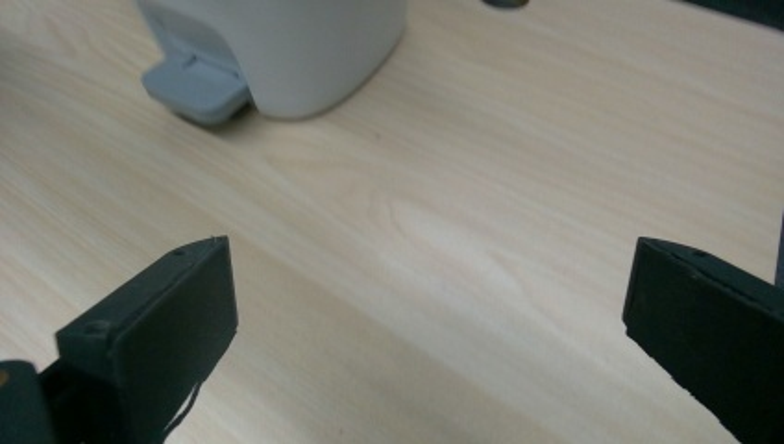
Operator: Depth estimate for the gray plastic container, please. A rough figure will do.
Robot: 24 centimeters
